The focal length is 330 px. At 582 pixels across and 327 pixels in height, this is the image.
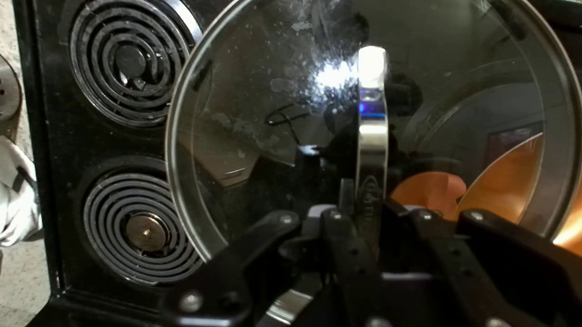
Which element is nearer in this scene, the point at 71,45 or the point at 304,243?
the point at 304,243

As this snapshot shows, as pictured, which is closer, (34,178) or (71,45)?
(71,45)

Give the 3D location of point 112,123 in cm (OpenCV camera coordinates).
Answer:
(-23.3, -5.3, 42.7)

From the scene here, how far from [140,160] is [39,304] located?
42.9 cm

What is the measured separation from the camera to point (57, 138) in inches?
17.49

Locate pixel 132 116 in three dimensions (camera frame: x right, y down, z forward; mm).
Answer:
(-202, -60, 418)

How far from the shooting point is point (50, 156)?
17.96 inches

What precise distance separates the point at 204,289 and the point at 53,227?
1.775 feet

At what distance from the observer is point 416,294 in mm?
88

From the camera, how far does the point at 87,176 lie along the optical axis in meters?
0.46

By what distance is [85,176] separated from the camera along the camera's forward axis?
0.46 meters

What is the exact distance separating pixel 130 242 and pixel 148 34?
299 mm

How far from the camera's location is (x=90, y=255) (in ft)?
1.69

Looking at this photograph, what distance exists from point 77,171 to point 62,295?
0.771 feet

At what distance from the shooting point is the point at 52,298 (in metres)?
0.55

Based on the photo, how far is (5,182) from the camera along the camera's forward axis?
0.51 m

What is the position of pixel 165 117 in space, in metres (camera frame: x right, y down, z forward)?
(-0.158, -0.058, 0.411)

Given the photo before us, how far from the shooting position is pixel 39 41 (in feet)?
1.30

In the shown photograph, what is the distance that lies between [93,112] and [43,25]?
0.11 meters

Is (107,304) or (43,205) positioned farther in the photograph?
(107,304)

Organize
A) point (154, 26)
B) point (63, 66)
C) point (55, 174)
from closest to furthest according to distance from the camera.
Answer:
1. point (154, 26)
2. point (63, 66)
3. point (55, 174)

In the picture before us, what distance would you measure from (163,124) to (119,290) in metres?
0.30

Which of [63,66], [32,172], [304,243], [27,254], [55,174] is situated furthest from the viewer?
[27,254]
